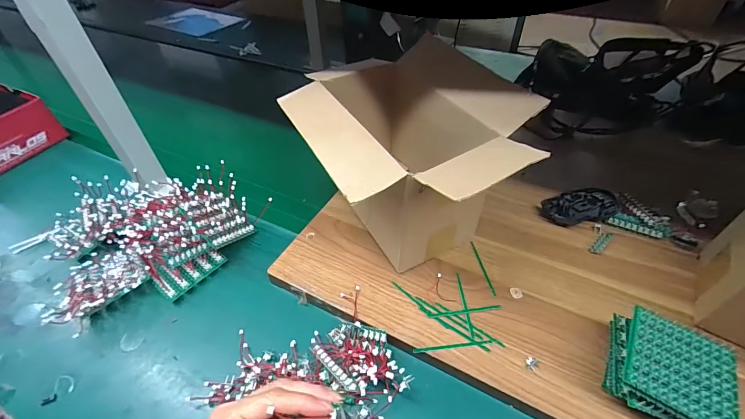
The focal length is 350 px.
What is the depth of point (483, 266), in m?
0.458
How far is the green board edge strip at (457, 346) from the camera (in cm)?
39.1
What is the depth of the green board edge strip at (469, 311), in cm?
41.8
